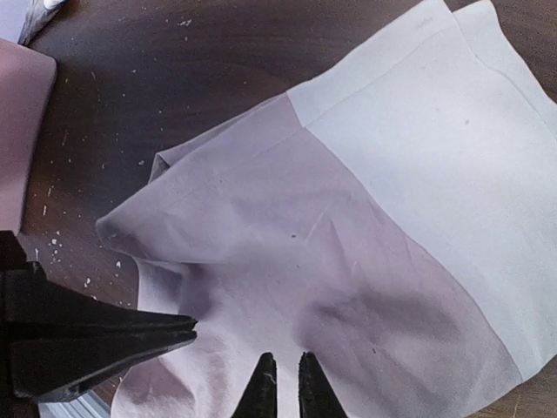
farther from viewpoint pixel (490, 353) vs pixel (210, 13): pixel (210, 13)
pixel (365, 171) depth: 114 mm
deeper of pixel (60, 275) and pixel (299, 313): pixel (60, 275)
